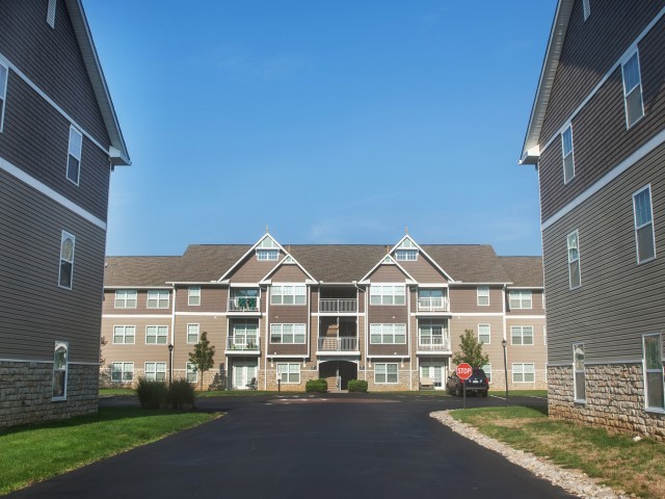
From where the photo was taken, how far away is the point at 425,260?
53875mm

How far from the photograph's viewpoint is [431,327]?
5334 centimetres

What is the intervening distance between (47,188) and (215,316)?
111 ft

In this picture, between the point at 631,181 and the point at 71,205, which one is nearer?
the point at 631,181

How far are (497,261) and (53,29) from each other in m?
42.0

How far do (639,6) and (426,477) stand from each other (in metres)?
11.4

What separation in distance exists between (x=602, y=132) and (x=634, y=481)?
33.0ft

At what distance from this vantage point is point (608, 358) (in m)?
17.4

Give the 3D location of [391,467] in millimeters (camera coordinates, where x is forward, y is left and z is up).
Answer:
(12914, -1079, -4003)

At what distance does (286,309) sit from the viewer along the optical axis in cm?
5247

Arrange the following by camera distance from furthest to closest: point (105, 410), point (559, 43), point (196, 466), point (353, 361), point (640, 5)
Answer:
point (353, 361) → point (105, 410) → point (559, 43) → point (640, 5) → point (196, 466)

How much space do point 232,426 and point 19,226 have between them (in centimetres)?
855

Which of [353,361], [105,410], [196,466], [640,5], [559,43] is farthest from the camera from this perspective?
[353,361]

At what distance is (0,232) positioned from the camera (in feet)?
57.7

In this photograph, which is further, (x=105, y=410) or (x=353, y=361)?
(x=353, y=361)

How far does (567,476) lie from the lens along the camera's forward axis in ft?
38.8

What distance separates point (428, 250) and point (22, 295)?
4297cm

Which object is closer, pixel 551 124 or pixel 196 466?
pixel 196 466

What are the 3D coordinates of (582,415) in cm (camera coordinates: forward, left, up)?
(1895, -674, -447)

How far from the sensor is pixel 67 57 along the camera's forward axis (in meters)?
21.8

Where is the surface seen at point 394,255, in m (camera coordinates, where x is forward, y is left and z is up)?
(54.12, -4.76, -0.44)

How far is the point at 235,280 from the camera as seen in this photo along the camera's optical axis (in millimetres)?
53500

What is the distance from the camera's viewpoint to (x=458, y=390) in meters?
44.0
